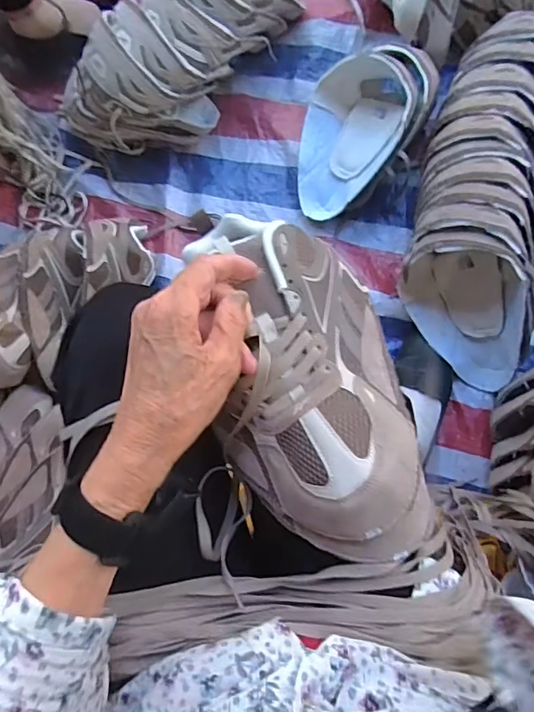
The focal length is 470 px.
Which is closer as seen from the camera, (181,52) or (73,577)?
(73,577)

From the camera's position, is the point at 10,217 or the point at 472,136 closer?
the point at 472,136

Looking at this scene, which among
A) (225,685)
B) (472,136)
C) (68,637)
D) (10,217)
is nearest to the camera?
(68,637)

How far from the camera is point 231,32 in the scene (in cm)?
76.9

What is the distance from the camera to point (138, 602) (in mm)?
336

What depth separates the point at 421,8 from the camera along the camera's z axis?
71.5 cm

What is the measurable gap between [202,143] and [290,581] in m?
0.80

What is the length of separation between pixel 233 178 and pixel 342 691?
811 millimetres

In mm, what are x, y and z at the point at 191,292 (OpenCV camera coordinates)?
(-46, -38, 285)

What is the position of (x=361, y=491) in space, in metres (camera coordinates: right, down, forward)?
(0.059, 0.084, 0.295)

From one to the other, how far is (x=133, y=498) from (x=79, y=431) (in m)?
0.11

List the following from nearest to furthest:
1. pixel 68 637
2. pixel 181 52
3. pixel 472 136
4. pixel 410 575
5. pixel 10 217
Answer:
pixel 68 637 < pixel 410 575 < pixel 472 136 < pixel 181 52 < pixel 10 217

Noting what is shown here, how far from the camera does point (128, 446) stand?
10.40 inches

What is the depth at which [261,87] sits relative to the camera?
2.964 feet

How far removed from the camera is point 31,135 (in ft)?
2.89

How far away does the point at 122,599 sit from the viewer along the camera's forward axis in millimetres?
335

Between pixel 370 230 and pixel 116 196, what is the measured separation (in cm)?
47.6

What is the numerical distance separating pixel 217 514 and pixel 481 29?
890mm

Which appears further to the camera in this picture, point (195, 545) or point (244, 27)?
point (244, 27)

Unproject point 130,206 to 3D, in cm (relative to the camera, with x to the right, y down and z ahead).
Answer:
(-25.8, -28.2, 89.0)

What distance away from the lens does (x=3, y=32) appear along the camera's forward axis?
930mm

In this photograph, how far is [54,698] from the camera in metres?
0.26

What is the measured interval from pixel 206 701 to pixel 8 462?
21.05 inches
